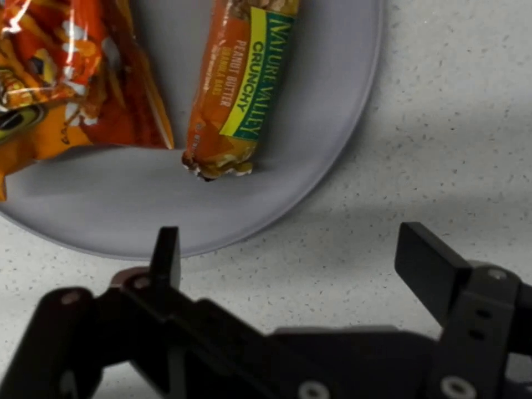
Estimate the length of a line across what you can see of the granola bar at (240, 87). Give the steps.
Actual span ≈ 4.1 cm
Edge pixels: (200, 79), (274, 95)
Apparent span = √((274 − 200)² + (95 − 79)²) = 76 px
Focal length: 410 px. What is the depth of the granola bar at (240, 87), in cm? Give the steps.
Distance = focal length × actual span / apparent span = 410 × 4.1 / 76 = 22.1 cm
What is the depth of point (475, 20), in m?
0.23
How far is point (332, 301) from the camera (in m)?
0.31
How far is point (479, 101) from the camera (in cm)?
24.7
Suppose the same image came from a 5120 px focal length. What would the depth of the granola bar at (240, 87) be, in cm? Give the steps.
Distance = focal length × actual span / apparent span = 5120 × 4.1 / 76 = 276.2 cm
